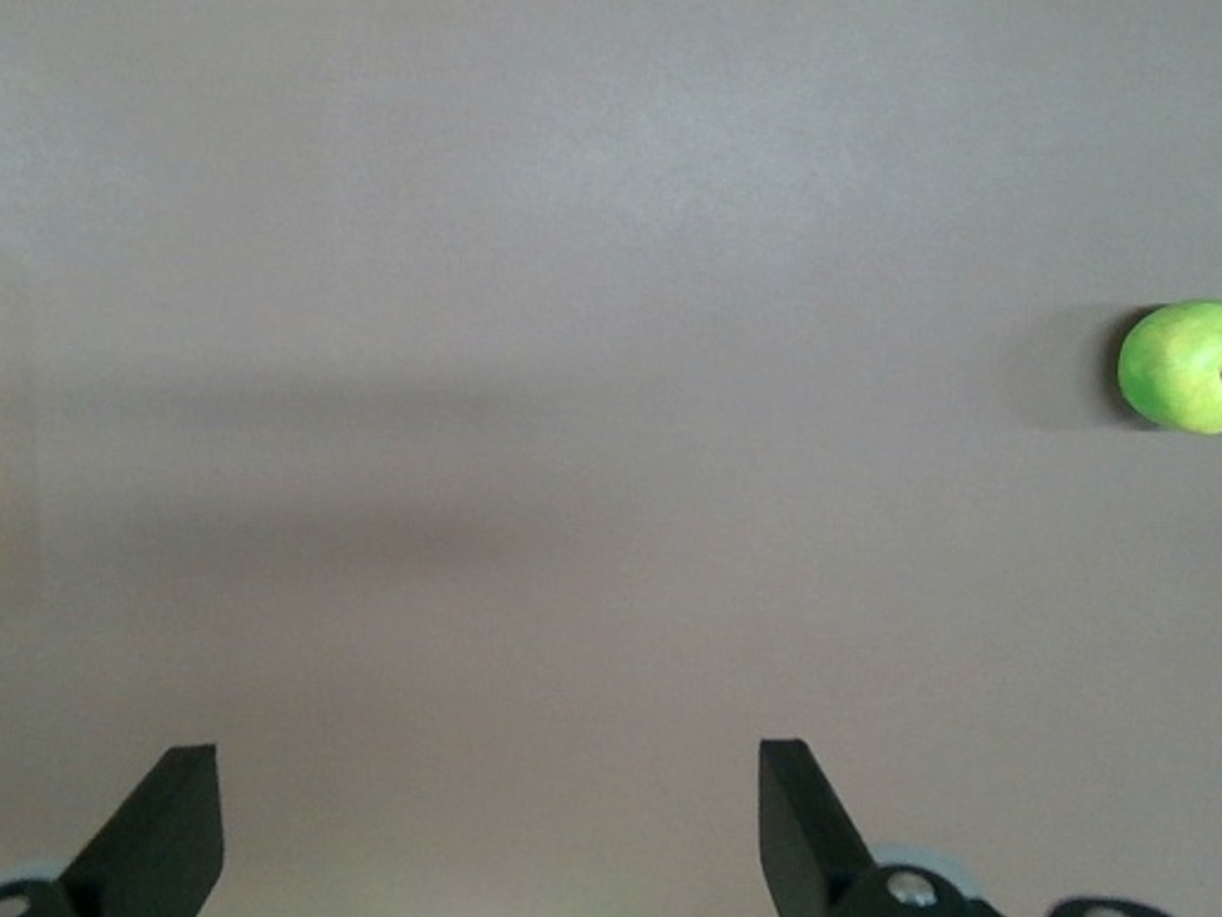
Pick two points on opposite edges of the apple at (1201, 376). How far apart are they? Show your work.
True size: about 7.9 cm
Edges: (1201, 302), (1201, 434)
Apparent size = 434 - 302 = 132 px
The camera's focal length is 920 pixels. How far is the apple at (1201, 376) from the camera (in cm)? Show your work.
Depth = focal length * true size / apparent size = 920 * 7.9 / 132 = 55.1 cm
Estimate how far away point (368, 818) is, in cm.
66.3
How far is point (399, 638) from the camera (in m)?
0.636
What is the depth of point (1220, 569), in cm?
62.4
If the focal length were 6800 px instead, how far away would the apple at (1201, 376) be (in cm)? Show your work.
Depth = focal length * true size / apparent size = 6800 * 7.9 / 132 = 407.0 cm
